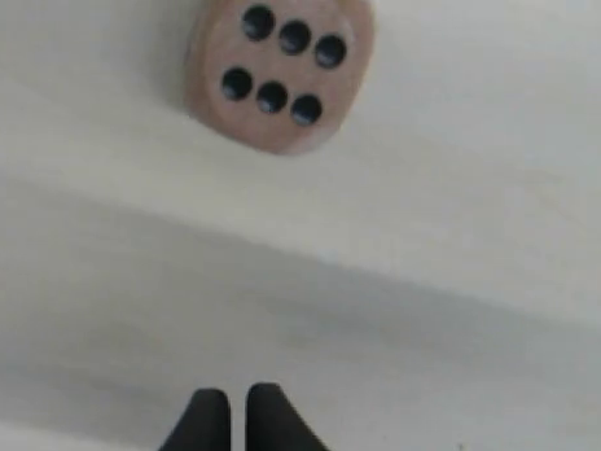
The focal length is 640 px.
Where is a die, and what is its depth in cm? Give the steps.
Position in the image: (275, 68)
Opposite edges: (185, 77), (363, 77)
Span in pixels = 363 − 185 = 178 px
Physical span ≈ 3.0 cm
Distance from the camera = focal length × physical span ÷ span in pixels = 640 × 3.0 ÷ 178 = 10.8 cm
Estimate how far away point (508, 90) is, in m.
0.136
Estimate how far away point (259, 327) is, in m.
0.158
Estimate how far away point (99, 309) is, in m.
0.154
